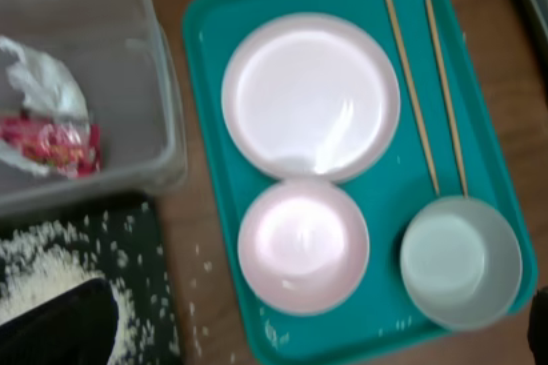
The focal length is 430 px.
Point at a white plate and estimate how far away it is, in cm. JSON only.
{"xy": [311, 81], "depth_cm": 47.1}
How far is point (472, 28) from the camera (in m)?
0.514
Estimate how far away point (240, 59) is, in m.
0.452
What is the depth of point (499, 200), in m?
0.469
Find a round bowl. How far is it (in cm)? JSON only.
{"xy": [304, 232], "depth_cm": 43.0}
